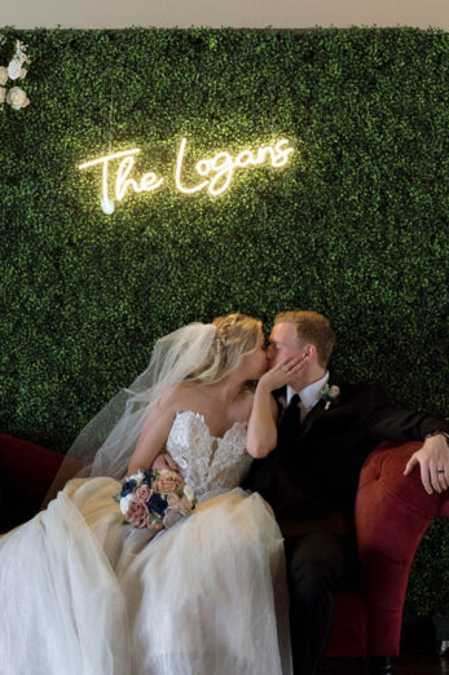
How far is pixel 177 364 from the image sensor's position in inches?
156

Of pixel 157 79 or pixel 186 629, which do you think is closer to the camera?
pixel 186 629

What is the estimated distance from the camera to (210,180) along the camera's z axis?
14.3ft

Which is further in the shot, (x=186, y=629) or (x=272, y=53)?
(x=272, y=53)

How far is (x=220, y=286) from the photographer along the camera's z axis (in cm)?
439

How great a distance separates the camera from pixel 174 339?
412 cm

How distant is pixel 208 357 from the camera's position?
3901 millimetres

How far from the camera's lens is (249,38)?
427 cm

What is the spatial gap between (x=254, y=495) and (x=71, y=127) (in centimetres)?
172

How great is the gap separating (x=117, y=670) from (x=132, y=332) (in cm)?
164

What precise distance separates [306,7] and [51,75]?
1166 millimetres

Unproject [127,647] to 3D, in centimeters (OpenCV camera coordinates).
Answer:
(-28, 90, 316)

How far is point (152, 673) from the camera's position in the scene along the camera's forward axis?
10.3 ft

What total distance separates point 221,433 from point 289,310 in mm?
721

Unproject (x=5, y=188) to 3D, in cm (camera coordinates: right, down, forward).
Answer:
(-91, -62, 436)

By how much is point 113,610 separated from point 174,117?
2070 mm

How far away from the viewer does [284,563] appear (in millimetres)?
3434

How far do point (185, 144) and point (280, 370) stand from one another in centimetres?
113

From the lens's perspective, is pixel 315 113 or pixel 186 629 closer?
pixel 186 629

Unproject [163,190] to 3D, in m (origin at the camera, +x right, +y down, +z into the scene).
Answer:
(-0.25, -0.61, 4.37)

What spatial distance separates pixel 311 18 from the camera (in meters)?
4.57
